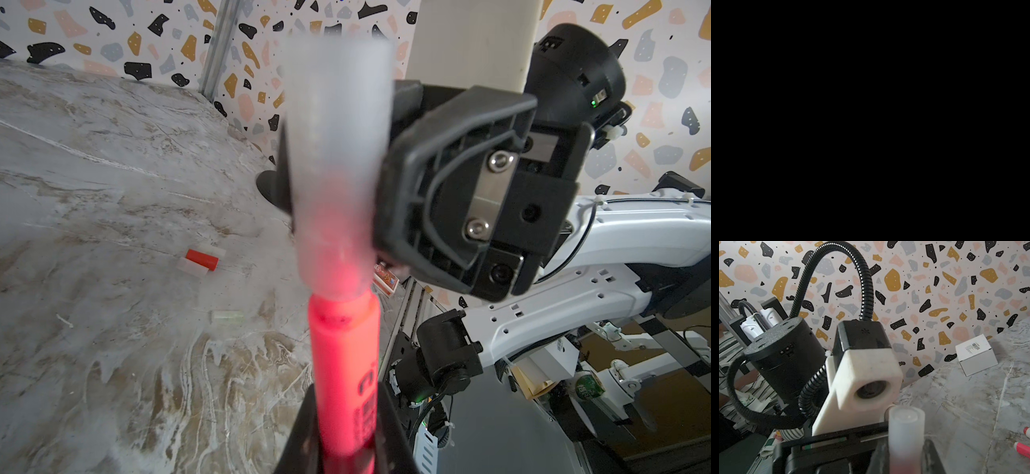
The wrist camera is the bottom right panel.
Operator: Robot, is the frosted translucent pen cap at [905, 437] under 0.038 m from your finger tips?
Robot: yes
